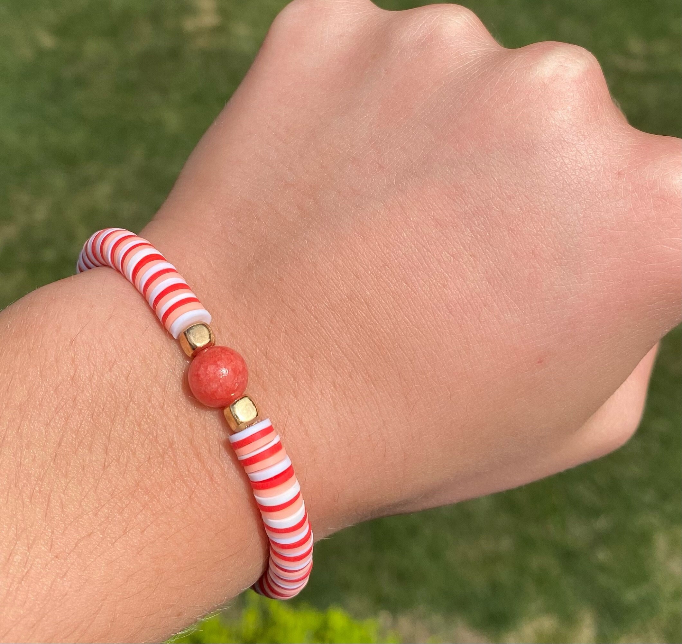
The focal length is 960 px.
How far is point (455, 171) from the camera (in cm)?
14.4
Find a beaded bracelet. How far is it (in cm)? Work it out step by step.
Location: (224, 392)
Endpoints: (120, 228), (311, 569)
Size in pixels = sqrt((311 - 120)**2 + (569 - 228)**2) = 391 px
Physical size ~ 5.4 cm
Depth = focal length * physical size / size in pixels = 960 * 5.4 / 391 = 13.3 cm
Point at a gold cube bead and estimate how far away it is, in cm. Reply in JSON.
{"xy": [241, 413], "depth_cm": 13.2}
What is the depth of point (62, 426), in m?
0.130
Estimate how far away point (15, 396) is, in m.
0.129
